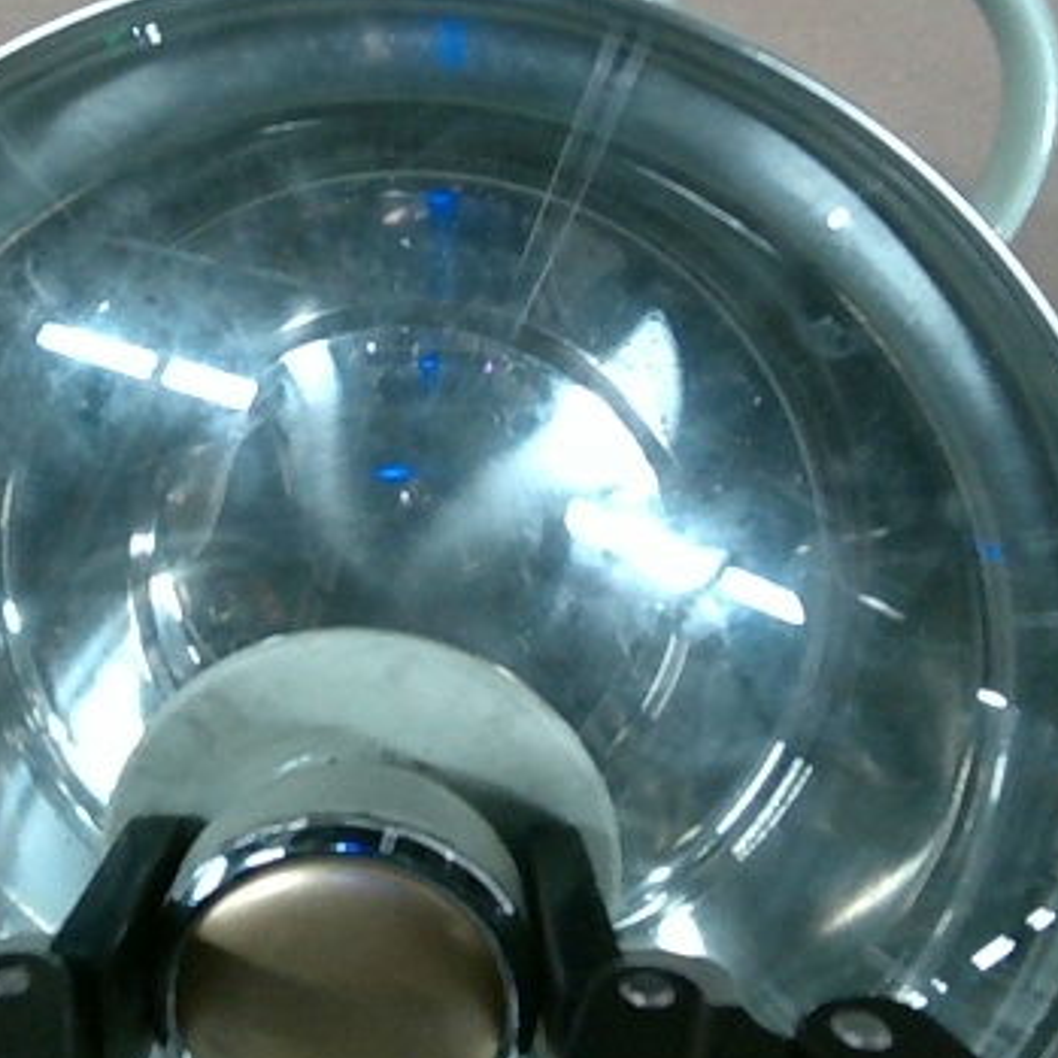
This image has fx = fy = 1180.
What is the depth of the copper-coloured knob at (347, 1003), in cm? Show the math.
True size ≈ 3.8 cm
Endpoints: (171, 1003), (507, 1003)
Size in pixels = 507 − 171 = 336 px
Distance from the camera = focal length × true size / size in pixels = 1180 × 3.8 / 336 = 13.3 cm
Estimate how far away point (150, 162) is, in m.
0.186
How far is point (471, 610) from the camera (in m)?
0.254
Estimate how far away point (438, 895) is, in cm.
12.6
